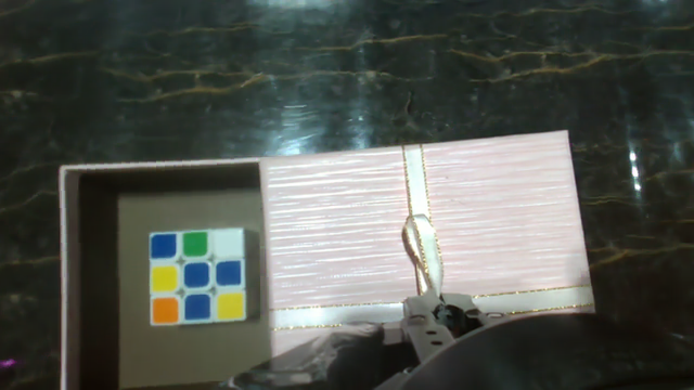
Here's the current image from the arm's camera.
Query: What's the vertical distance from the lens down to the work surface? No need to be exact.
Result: around 0.36 m
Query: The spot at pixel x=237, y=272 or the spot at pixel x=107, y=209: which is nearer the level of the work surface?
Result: the spot at pixel x=107, y=209
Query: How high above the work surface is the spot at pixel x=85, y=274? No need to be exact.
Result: around 0.00 m
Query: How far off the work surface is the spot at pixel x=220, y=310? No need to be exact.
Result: around 0.03 m
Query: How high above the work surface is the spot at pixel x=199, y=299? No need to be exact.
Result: around 0.03 m
